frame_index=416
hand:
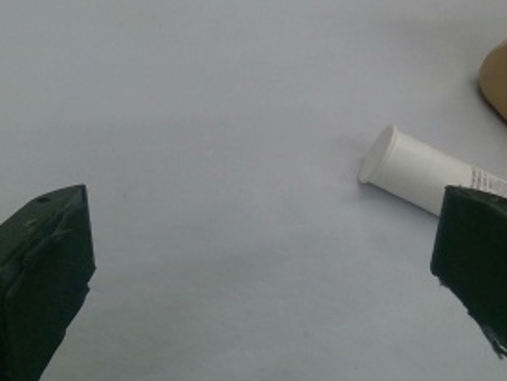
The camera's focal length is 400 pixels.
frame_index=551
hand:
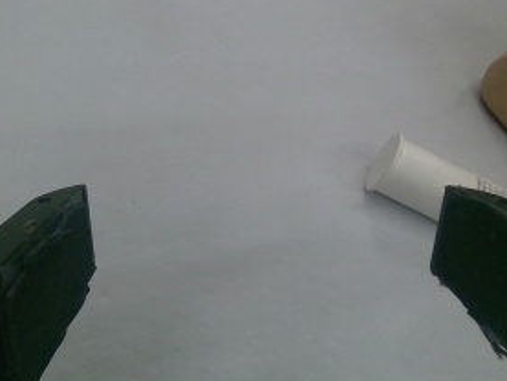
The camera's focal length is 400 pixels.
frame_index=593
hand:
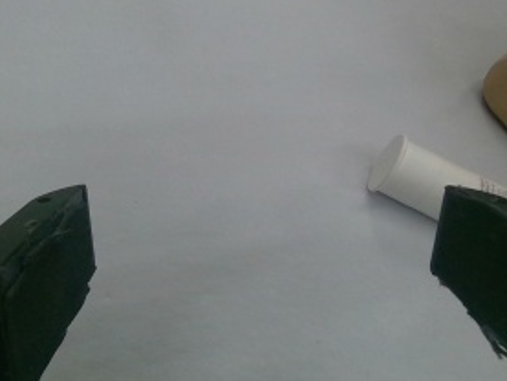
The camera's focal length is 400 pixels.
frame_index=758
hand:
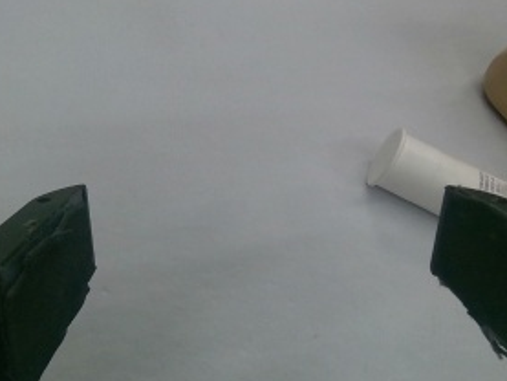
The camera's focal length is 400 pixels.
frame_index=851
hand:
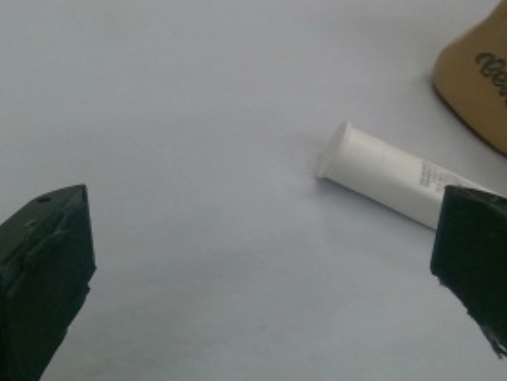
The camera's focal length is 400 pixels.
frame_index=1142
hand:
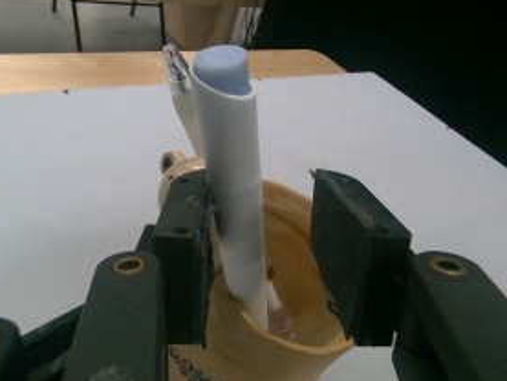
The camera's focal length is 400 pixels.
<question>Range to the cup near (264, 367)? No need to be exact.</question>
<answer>12 cm</answer>
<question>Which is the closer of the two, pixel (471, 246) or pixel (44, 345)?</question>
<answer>Pixel (44, 345)</answer>
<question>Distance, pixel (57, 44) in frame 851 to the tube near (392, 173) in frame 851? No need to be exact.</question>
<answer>17 cm</answer>
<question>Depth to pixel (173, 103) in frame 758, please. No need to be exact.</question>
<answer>18 cm</answer>
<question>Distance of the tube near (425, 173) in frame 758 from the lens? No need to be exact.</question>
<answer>16 cm</answer>
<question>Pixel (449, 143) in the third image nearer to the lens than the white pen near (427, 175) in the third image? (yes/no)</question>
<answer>No</answer>
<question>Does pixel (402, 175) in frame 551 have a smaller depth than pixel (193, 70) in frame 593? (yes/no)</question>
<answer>Yes</answer>
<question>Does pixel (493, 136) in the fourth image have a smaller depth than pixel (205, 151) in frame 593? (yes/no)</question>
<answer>No</answer>
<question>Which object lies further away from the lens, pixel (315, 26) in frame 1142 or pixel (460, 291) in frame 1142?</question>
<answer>Pixel (315, 26) in frame 1142</answer>
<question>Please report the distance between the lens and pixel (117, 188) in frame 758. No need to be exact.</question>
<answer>15 cm</answer>
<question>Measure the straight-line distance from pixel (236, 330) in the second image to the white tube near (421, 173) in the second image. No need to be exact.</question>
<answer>10 cm</answer>
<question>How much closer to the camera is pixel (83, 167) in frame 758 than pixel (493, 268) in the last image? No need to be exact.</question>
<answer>16 cm</answer>
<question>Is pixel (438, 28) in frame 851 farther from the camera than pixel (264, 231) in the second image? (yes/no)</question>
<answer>Yes</answer>
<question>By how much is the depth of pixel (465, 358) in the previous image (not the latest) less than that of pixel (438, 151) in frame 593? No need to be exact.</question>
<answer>6 cm</answer>
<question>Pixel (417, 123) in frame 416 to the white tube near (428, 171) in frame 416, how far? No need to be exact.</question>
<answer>6 cm</answer>
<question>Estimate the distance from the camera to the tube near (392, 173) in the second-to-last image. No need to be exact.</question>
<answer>17 cm</answer>
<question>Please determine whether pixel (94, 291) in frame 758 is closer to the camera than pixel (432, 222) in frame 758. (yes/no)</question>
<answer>Yes</answer>
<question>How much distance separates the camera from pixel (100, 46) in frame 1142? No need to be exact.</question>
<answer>181 cm</answer>
